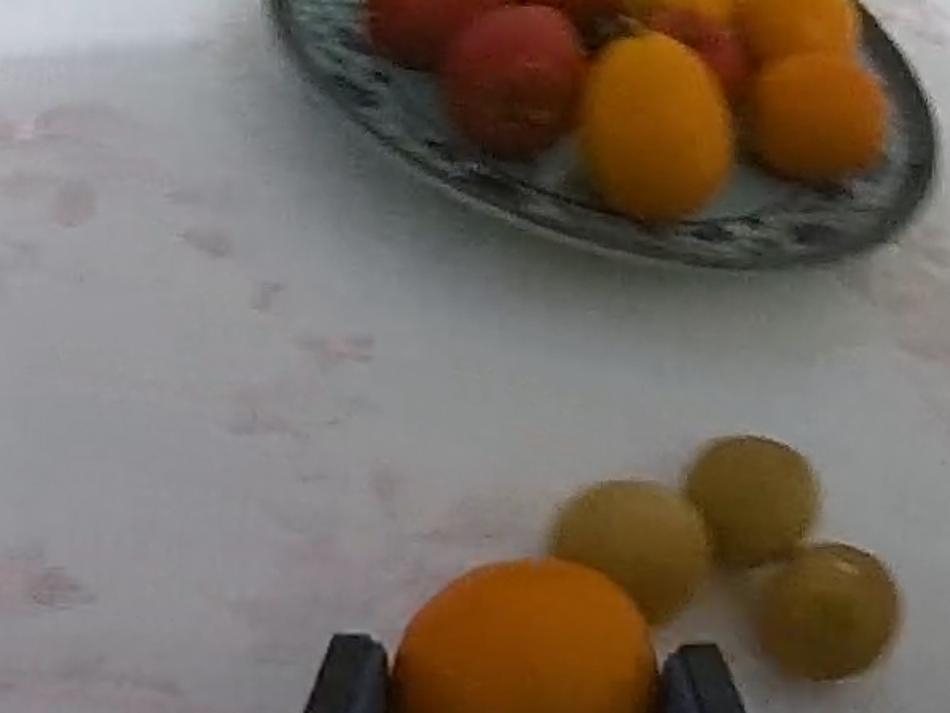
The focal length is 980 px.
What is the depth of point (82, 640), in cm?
13.4
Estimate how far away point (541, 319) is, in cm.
19.0
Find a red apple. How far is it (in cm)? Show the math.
Location: (517, 63)
Endpoints: (446, 111), (584, 52)
Apparent size = sqrt((584 - 446)**2 + (111 - 52)**2) = 150 px
Real size ~ 3.0 cm
Depth = focal length * real size / apparent size = 980 * 3.0 / 150 = 19.6 cm
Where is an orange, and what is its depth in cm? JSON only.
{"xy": [525, 667], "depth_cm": 11.0}
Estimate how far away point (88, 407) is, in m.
0.155
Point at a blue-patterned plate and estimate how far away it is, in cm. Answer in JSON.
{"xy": [764, 220], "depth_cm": 21.3}
